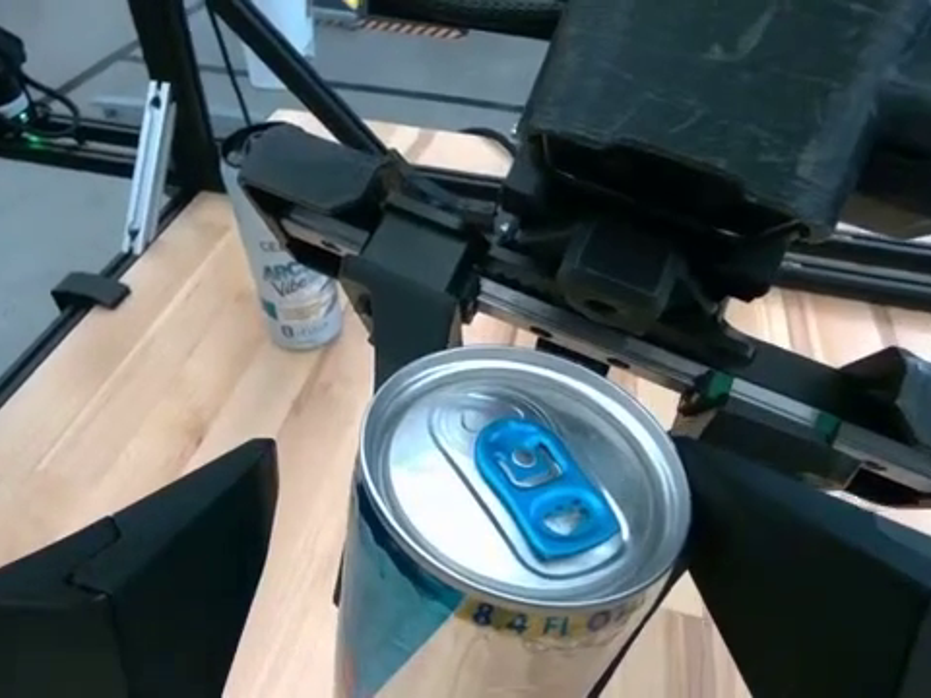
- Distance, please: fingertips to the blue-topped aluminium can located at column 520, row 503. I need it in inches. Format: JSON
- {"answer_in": 0.8}
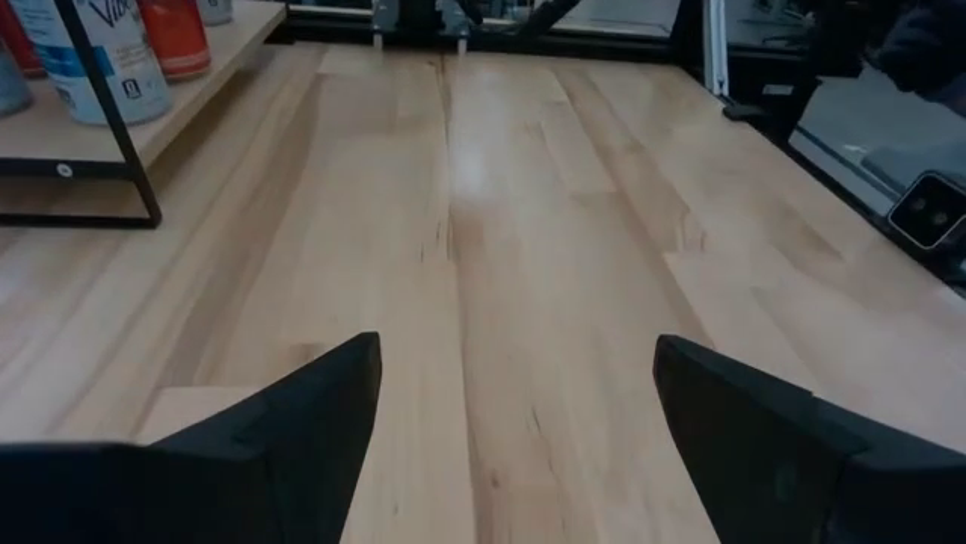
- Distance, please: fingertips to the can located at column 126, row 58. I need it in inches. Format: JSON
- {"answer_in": 12.5}
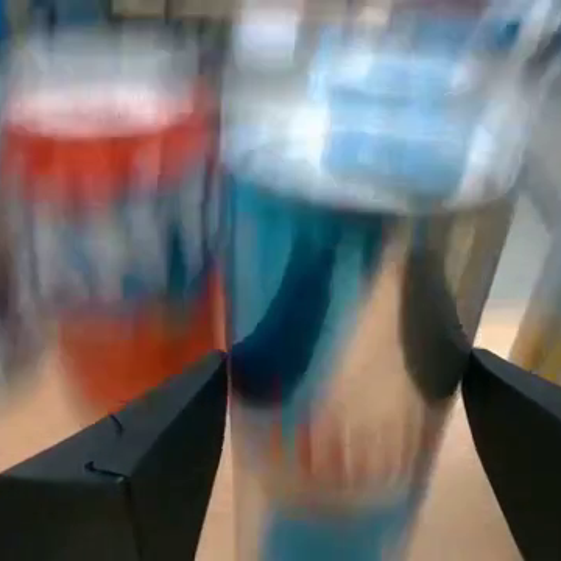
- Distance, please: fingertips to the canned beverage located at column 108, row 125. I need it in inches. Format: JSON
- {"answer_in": 3.5}
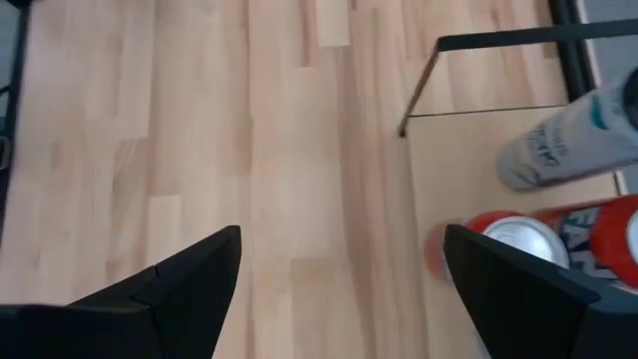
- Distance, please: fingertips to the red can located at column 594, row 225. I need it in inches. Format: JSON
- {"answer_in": 8.2}
